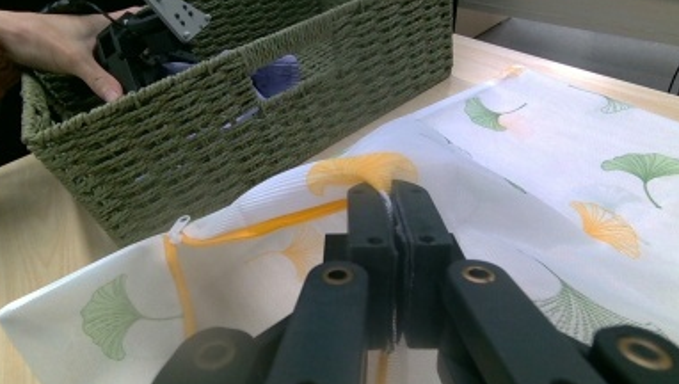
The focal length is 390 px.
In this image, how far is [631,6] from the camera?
1.09m

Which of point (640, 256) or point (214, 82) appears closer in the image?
point (640, 256)

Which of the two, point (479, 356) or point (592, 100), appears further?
point (592, 100)

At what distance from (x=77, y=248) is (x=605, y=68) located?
1.53 meters

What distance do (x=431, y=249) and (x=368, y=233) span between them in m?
0.01

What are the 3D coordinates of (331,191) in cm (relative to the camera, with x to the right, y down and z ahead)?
(-0.3, 0.0, 15.8)

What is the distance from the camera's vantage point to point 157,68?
0.38m

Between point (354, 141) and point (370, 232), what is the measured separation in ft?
0.97

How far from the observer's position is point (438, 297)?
8.1 cm

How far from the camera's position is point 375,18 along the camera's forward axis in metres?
0.34

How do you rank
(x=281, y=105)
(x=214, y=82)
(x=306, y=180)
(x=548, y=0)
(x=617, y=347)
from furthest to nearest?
(x=548, y=0) → (x=281, y=105) → (x=214, y=82) → (x=306, y=180) → (x=617, y=347)

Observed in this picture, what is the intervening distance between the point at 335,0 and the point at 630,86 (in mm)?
372

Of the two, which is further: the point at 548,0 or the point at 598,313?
the point at 548,0

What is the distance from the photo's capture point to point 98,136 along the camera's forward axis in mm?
260

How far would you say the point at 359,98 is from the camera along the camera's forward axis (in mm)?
369

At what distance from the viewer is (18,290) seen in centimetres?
31.6

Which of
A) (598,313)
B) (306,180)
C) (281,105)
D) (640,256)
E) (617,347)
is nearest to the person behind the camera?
(617,347)

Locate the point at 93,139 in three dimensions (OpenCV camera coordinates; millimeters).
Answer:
(-164, -35, 259)

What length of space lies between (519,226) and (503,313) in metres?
0.21

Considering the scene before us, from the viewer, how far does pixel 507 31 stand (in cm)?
151.5

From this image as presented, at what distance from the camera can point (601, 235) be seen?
9.67 inches

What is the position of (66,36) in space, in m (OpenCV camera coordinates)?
(-0.257, -0.147, 0.367)

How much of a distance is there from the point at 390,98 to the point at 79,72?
0.980ft
